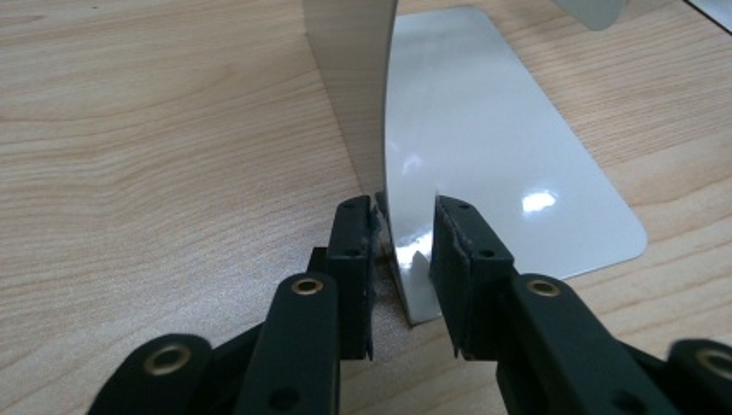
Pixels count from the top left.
Prompt: Which of the spot at [694, 92] and the spot at [593, 246] is at the greater distance from the camera?
Response: The spot at [694, 92].

Prompt: Which of the spot at [610, 180] and the spot at [382, 248] is at the greater distance from the camera?
Response: The spot at [610, 180].

Prompt: Estimate the true distance between the spot at [132, 104] and the spot at [593, 246].
Response: Around 17.1 centimetres.

Prompt: Camera distance of the spot at [132, 104]?
Response: Around 14.2 centimetres.

